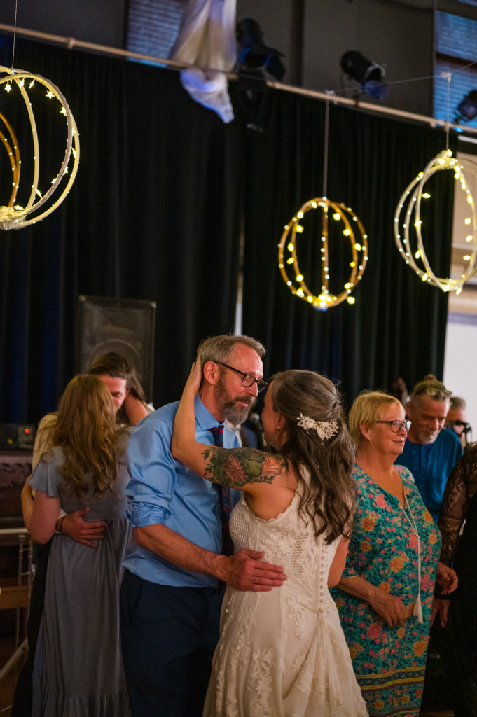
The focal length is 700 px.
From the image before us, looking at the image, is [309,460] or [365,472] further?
[365,472]

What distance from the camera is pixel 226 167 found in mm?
6516

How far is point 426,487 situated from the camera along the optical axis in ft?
14.4

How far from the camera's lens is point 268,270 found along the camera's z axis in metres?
6.70

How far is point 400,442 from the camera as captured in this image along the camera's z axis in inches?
117

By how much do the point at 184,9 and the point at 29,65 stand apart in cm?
185

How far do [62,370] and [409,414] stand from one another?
115 inches

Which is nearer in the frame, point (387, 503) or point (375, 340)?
point (387, 503)

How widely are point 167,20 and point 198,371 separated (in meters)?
5.32

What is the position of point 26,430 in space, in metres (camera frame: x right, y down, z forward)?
(-1.50, 0.51, 4.96)

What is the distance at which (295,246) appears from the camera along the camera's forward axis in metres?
6.90

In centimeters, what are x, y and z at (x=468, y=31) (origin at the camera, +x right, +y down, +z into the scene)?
(254, -360, 772)

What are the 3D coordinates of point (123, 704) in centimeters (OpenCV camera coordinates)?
(-52, 157, 319)

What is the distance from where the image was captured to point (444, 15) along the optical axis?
761 cm

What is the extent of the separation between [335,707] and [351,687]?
0.33 feet

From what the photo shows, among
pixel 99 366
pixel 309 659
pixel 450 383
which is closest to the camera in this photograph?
pixel 309 659

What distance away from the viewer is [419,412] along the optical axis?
4.40m

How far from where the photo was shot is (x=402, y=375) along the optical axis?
7375 mm

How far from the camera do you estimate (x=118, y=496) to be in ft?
10.5

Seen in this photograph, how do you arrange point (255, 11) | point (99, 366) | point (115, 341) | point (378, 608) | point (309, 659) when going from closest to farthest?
point (309, 659), point (378, 608), point (99, 366), point (115, 341), point (255, 11)

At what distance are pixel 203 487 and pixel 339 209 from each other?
3498 mm

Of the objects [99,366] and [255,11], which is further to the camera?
[255,11]

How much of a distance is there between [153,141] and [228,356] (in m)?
4.33
